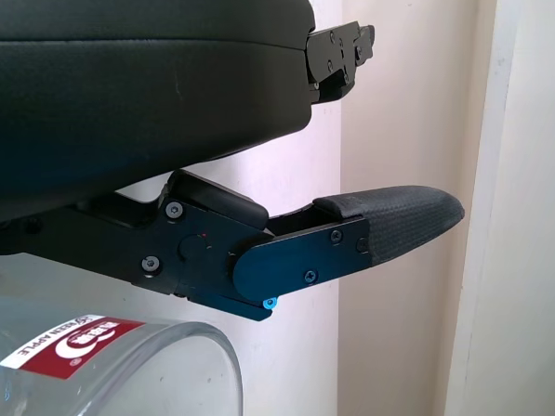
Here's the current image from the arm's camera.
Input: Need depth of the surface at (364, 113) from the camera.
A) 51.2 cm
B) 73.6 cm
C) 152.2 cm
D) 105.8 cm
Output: A
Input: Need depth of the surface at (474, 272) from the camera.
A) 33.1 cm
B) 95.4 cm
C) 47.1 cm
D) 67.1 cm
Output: C
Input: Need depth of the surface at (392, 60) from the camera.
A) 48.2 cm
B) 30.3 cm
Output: A
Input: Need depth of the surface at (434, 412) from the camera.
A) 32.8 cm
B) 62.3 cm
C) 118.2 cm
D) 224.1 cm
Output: B
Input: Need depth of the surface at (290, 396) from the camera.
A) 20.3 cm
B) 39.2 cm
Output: B
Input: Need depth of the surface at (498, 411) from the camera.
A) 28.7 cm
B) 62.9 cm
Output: B
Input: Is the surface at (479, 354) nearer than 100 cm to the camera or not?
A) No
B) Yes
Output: B
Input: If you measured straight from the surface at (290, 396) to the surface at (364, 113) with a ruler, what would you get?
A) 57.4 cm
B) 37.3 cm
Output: B
